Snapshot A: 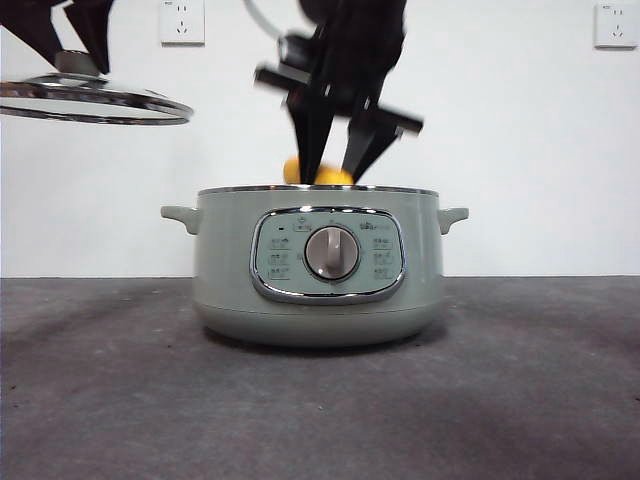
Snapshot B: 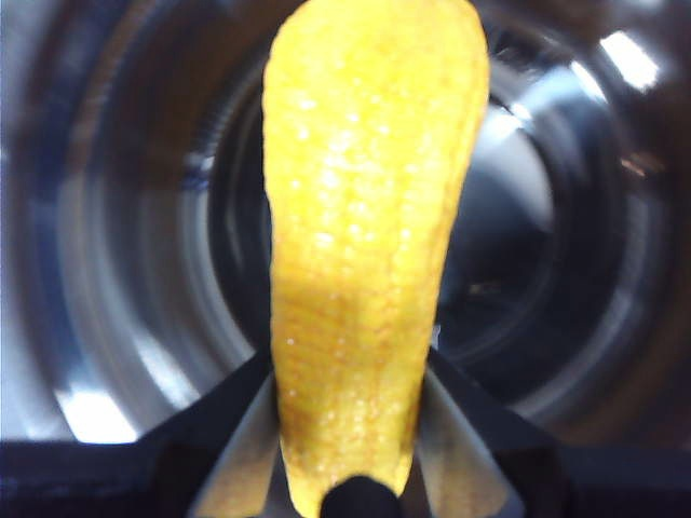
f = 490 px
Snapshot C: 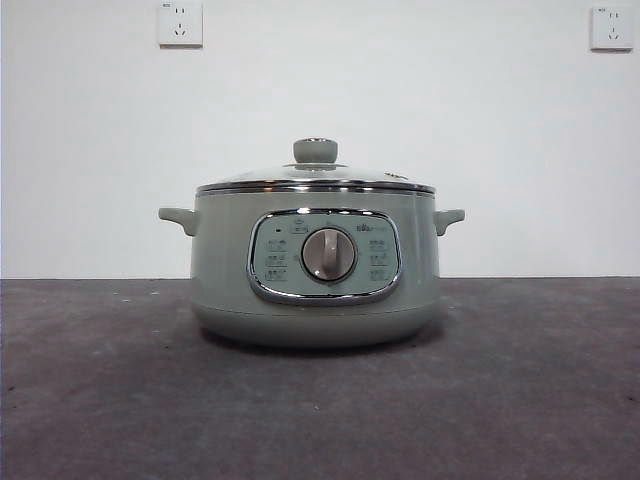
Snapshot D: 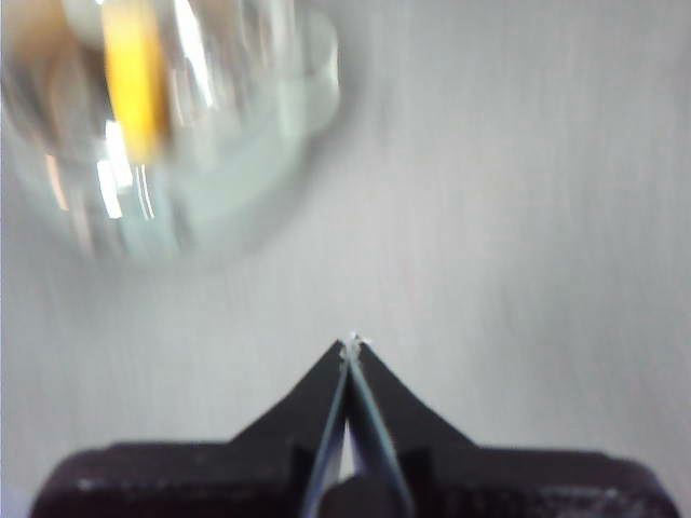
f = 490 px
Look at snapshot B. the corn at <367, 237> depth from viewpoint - 89 mm
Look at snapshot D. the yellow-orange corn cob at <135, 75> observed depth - 399 mm
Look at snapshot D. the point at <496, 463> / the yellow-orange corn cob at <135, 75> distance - 430 mm
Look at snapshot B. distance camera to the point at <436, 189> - 90 mm
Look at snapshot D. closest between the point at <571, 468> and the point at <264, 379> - The point at <571, 468>
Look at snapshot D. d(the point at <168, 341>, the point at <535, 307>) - 319 mm
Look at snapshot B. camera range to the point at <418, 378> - 104 mm
